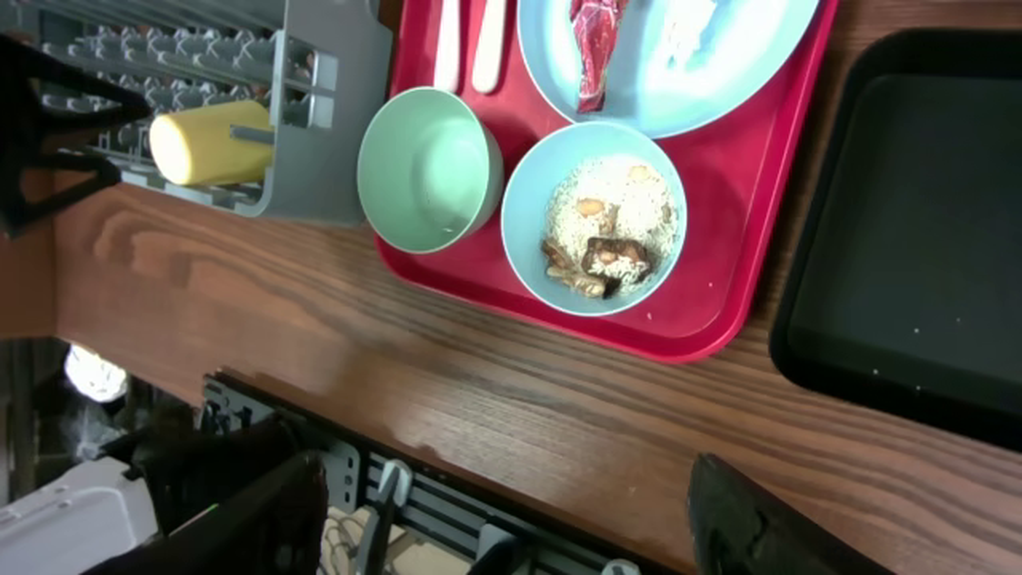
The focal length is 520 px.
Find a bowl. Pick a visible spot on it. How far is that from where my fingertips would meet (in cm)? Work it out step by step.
Where the fingertips would meet: at (505, 476), depth ≈ 9.5 cm
Bowl: at (586, 141), depth ≈ 33.6 cm
Ahead = object depth − fingertip depth = 33.6 − 9.5 = 24.1 cm
Right of the fingertips ≈ 5.2 cm
Down from the fingertips ≈ -12.8 cm
Straight-line distance = √(ahead² + right² + down²) = √(24.1² + 5.2² + (-12.8)²) = 27.8 cm
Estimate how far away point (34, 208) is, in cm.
33.3
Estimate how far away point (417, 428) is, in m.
0.46
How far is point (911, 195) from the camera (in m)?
0.28
